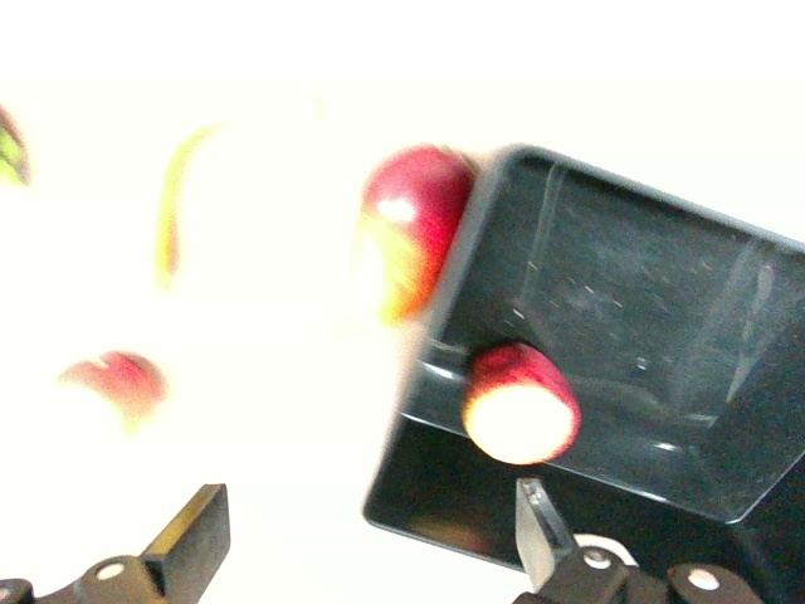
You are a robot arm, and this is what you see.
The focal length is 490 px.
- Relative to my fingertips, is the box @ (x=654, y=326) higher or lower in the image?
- Higher
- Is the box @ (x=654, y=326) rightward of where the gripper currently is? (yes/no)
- Yes
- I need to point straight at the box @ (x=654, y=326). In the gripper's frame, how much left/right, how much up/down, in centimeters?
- 17.9 centimeters to the right and 3.4 centimeters up
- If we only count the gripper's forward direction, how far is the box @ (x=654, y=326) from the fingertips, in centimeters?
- About 17.0 centimeters
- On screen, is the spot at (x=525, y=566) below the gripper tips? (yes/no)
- Yes
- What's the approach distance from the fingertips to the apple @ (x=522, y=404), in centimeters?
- About 12.8 centimeters
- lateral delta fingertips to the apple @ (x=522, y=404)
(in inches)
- 3.1 inches to the right
